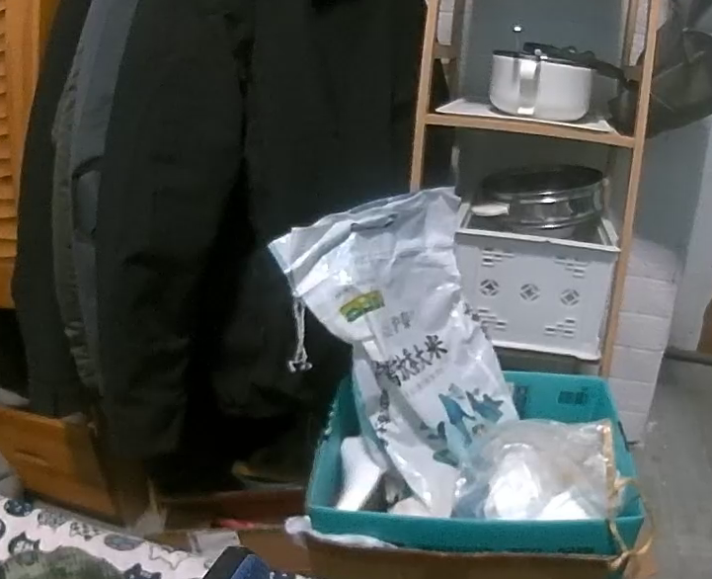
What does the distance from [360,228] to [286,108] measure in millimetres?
172

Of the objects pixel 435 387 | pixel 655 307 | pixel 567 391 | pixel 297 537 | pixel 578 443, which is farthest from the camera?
pixel 655 307

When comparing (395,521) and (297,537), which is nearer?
(395,521)

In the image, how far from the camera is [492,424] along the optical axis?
686 millimetres

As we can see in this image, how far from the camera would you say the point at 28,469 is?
1.033 meters

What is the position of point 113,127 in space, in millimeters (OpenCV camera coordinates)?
(-284, -190, 647)

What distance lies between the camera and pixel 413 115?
872 mm

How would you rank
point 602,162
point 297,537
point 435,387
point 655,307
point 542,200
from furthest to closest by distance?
point 655,307, point 602,162, point 542,200, point 435,387, point 297,537

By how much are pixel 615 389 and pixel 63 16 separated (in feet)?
3.969

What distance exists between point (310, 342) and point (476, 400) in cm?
21.0

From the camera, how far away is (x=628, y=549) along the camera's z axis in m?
0.542

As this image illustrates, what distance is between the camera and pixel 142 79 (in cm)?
63.4

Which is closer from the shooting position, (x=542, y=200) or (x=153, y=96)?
(x=153, y=96)

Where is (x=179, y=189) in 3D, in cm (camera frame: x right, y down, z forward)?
(-19.7, -11.4, 65.2)

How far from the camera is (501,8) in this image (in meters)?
0.979

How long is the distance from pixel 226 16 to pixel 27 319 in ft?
1.559

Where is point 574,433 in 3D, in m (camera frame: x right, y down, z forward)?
(0.211, 0.139, 0.554)

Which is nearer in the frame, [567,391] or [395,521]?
[395,521]

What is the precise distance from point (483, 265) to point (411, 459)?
28.5cm

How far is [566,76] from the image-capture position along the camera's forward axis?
2.489ft

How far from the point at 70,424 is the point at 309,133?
0.635 meters

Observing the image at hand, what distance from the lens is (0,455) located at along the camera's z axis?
1.034 m

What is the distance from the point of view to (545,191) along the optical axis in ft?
2.880
